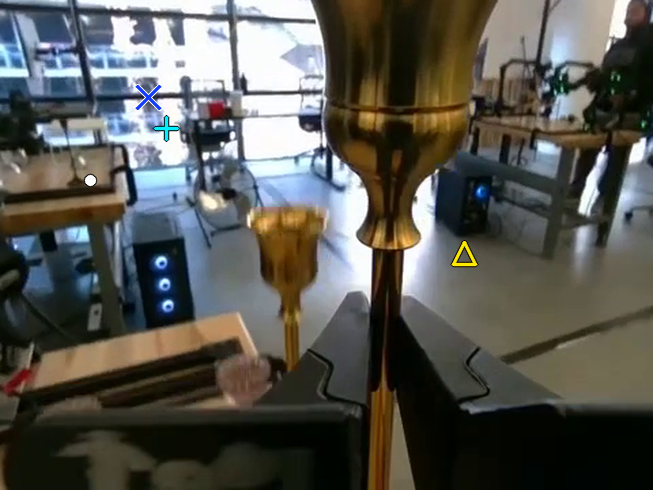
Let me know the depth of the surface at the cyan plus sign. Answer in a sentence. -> The scene depth at the surface at the cyan plus sign is 14 feet.
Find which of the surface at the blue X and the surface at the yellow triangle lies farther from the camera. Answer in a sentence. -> Given the surface at the blue X and the surface at the yellow triangle, the farther one from the lens is the surface at the blue X.
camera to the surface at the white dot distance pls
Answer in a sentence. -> The range from the camera to the surface at the white dot is 6 feet.
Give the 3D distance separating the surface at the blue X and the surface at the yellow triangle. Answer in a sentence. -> In the real scene, the surface at the blue X and the surface at the yellow triangle are separated by 11 feet, point to point.
